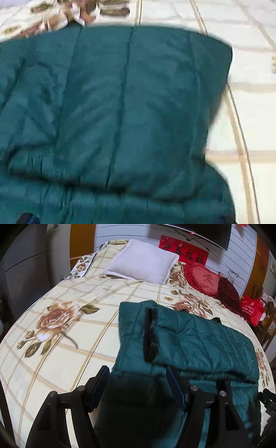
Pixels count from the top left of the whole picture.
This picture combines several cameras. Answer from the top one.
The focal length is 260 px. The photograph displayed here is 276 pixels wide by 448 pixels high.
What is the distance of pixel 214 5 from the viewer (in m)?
0.474

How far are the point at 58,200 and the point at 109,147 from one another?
0.181 feet

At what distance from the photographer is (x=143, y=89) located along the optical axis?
176 millimetres

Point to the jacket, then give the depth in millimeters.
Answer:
(60, 112), 171 millimeters

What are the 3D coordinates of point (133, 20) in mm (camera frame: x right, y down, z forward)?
(-6, -156, 420)

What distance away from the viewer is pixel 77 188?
0.552ft

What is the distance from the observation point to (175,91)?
178mm

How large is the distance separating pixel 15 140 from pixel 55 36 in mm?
123

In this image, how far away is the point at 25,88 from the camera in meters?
0.186

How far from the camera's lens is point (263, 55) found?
0.327m

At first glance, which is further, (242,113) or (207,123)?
(242,113)

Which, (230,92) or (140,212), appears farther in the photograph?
(230,92)

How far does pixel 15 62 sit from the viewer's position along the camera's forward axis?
0.210 m

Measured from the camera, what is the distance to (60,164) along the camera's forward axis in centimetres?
14.8

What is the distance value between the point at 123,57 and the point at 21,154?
4.15 inches

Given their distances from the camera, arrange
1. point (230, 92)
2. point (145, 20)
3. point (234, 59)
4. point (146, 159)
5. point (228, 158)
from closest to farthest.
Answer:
point (146, 159)
point (228, 158)
point (230, 92)
point (234, 59)
point (145, 20)

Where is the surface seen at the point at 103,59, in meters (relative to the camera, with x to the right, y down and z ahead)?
(-0.027, -0.042, 0.201)

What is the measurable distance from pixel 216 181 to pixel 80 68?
13.0 centimetres
